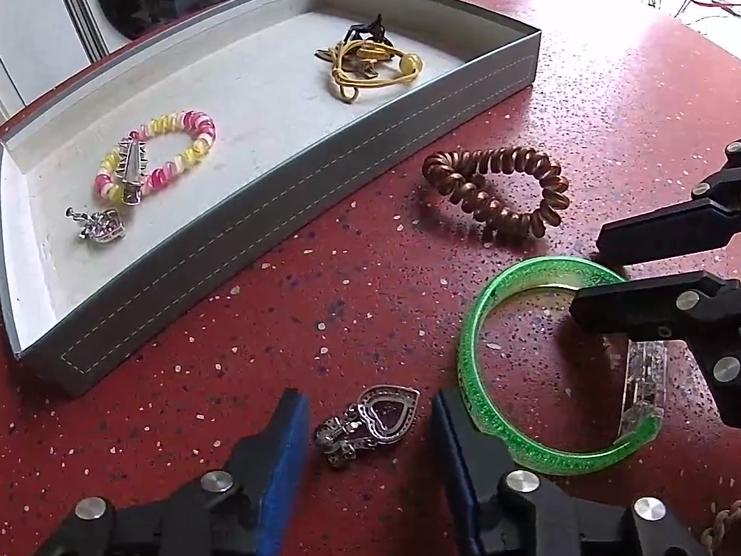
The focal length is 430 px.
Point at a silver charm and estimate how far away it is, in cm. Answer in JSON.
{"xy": [355, 430], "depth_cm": 12.0}
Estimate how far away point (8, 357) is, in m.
0.150
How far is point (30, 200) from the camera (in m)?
0.206
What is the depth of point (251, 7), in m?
0.275
